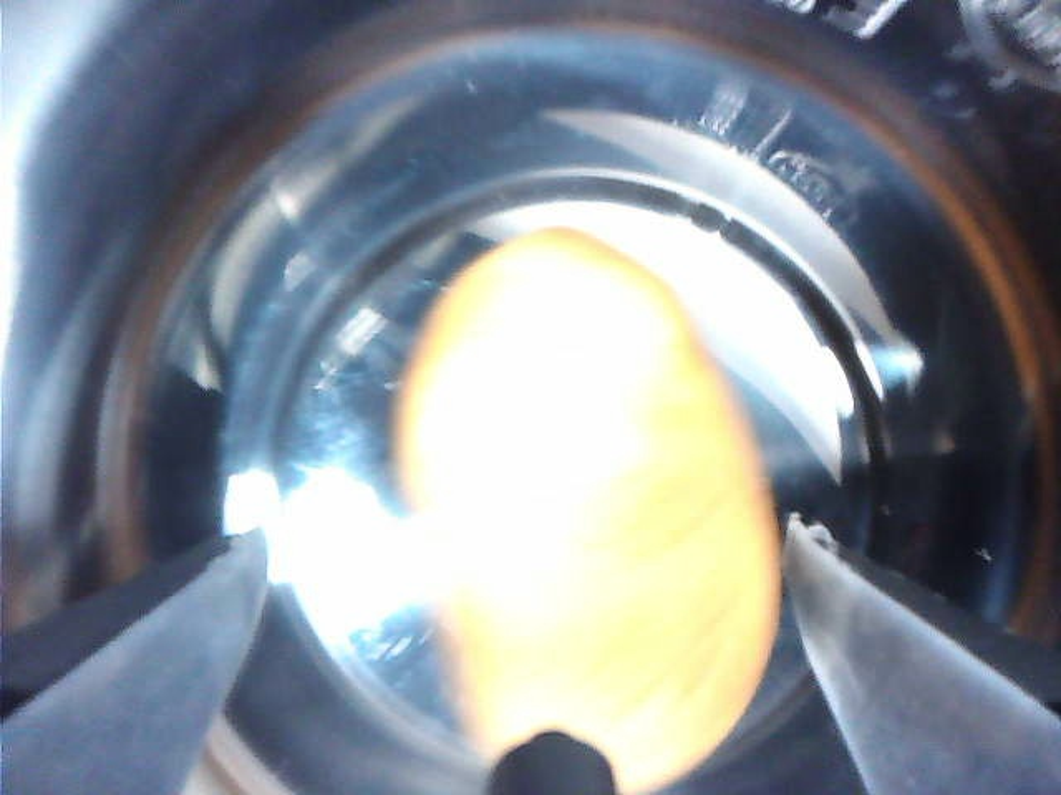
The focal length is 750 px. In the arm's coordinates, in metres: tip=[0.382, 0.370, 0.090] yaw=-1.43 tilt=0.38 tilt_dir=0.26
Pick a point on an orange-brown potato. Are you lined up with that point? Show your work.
Orange-brown potato: pixel (581, 497)
Where the gripper would land: (542, 539)
Offset right in the image ≈ 0.006 m
Offset up in the image ≈ 0.010 m
Image right, in the arm's axes = (cos(yaw), sin(yaw)) = (cos(-1.43), sin(-1.43)) = (0.140, -0.990)
Image up, in the arm's axes = (-sin(yaw), cos(yaw)) = (0.990, 0.140)
Move = offset right × image right + offset up × image up = 0.006 × (0.140, -0.990) + 0.010 × (0.990, 0.140) = (0.011, -0.005) m
Goal = tip + move = (0.382, 0.370) + (0.011, -0.005) = (0.393, 0.365) m
Distance to move = √(0.011² + (-0.005)²) = 0.012 m
Lined up (within 0.02 m)? 0.012 < 0.02, so yes
